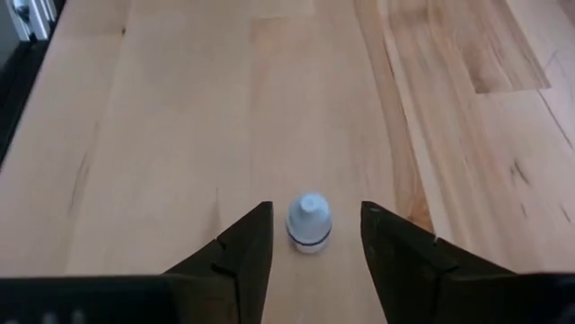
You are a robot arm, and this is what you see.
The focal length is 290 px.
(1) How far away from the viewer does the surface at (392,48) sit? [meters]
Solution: roughly 0.186 meters
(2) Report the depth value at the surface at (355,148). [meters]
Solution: roughly 0.157 meters
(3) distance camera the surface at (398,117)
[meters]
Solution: roughly 0.164 meters
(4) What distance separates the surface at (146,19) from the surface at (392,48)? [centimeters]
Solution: roughly 17.2 centimeters
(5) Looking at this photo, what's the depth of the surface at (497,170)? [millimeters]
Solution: roughly 149 millimeters
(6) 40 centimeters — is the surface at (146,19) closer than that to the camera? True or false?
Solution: true
